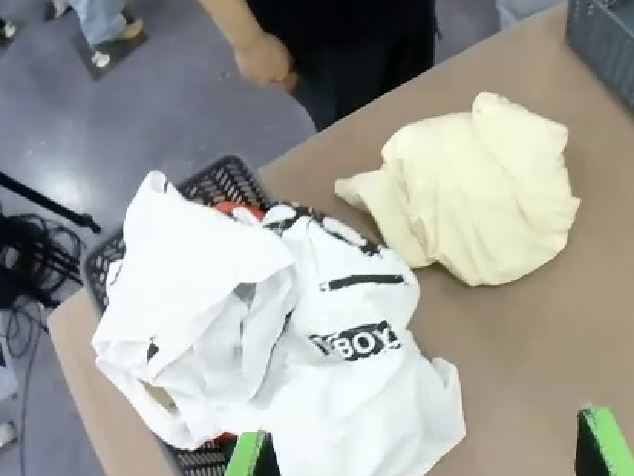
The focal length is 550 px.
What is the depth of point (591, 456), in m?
0.121
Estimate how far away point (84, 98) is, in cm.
189.1
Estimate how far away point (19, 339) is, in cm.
158.1
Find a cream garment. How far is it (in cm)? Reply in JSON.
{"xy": [470, 195], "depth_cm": 59.3}
